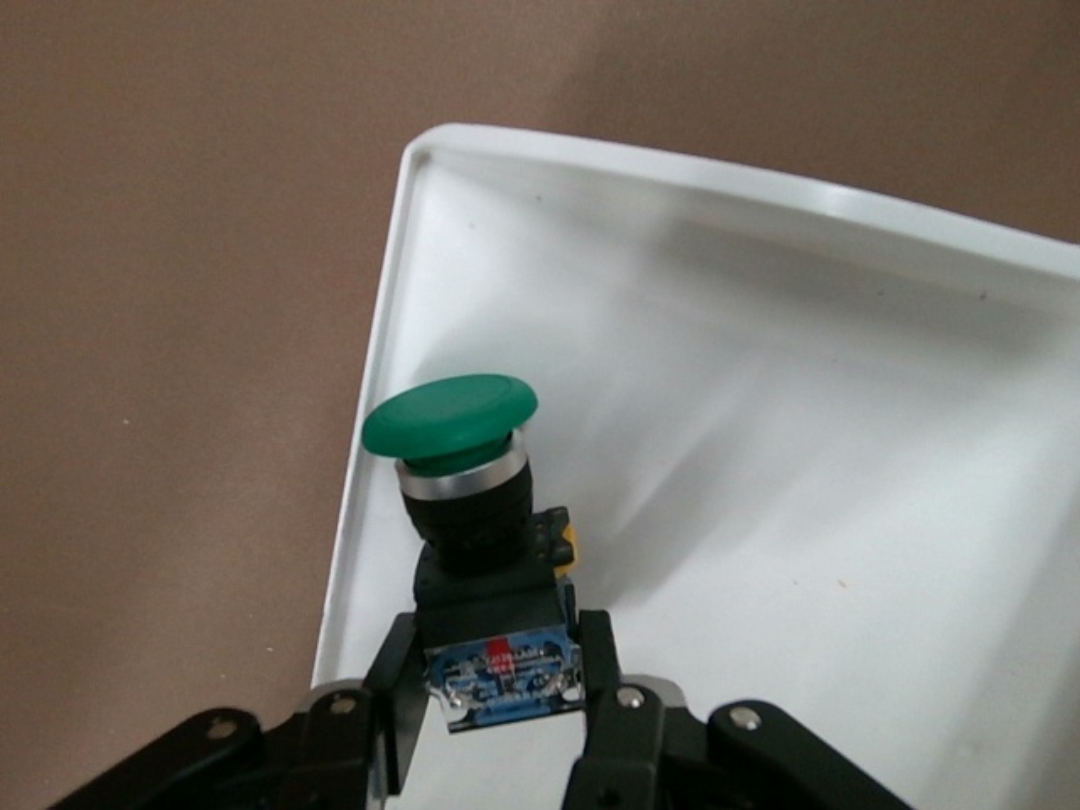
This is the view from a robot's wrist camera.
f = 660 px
Estimate the distance between the camera and the green-capped button at x=448, y=426.
Answer: 0.131 metres
From the image, estimate how long the green-capped button at x=448, y=426 really is.
Answer: 0.036 metres
